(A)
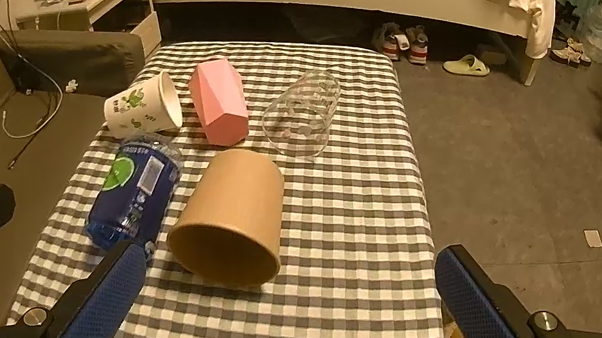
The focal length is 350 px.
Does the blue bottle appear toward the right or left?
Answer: left
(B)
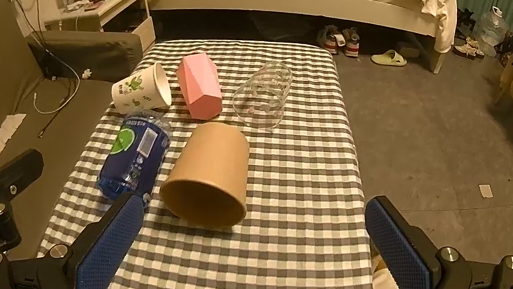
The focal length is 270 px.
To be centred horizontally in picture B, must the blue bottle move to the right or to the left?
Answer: right
